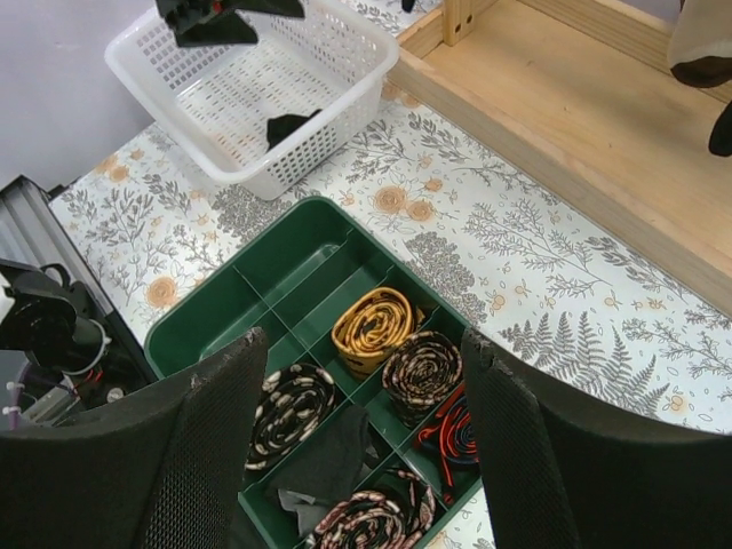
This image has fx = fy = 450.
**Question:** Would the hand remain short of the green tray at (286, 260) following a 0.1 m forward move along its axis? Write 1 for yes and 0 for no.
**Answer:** 1

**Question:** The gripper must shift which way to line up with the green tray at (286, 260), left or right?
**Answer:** Left!

